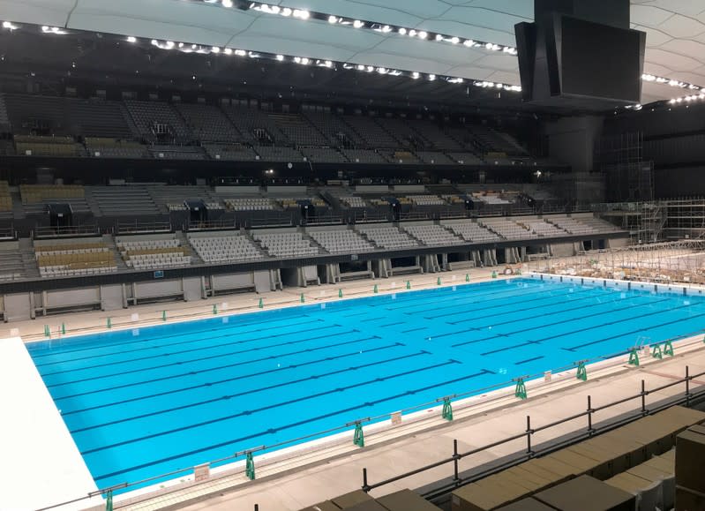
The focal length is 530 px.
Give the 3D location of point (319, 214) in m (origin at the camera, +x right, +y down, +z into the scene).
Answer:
(-1.72, -2.18, 27.73)

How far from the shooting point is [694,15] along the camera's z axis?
15.5m

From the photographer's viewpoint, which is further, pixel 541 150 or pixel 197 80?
pixel 541 150

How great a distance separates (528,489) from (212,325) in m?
14.0

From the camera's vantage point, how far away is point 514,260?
96.9 feet

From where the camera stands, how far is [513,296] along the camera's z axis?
1955cm

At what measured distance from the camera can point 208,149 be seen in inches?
1029

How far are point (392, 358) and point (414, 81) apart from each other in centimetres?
1838

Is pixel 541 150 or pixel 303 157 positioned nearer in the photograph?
pixel 303 157

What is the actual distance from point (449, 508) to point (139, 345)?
467 inches

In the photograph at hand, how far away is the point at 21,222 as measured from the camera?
20.5 meters

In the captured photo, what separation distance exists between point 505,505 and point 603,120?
135 feet

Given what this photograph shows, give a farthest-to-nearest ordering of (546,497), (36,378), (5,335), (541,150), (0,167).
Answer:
(541,150), (0,167), (5,335), (36,378), (546,497)

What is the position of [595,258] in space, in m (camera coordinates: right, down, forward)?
(12.15, 0.13, 26.42)

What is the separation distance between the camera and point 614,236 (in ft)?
109

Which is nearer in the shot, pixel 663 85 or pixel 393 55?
pixel 393 55

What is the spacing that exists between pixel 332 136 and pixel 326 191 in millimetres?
4125

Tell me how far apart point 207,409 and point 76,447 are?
2452 mm

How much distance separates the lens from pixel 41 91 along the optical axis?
25.6 m

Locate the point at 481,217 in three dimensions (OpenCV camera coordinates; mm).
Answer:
(7761, -2286, 31781)

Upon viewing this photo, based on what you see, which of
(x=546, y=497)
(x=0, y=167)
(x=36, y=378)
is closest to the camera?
(x=546, y=497)

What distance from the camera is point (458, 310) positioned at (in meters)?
17.5

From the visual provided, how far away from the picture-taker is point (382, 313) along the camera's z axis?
17.3 m
